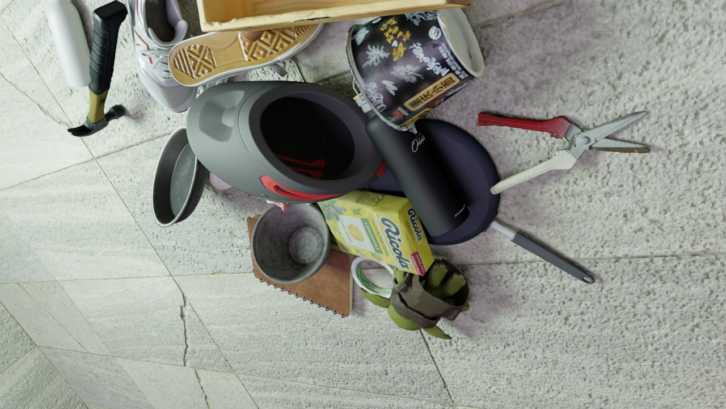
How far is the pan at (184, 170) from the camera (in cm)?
89.6
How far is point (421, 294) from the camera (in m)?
0.79
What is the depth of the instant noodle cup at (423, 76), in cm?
59.4
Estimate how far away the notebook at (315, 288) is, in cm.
99.7
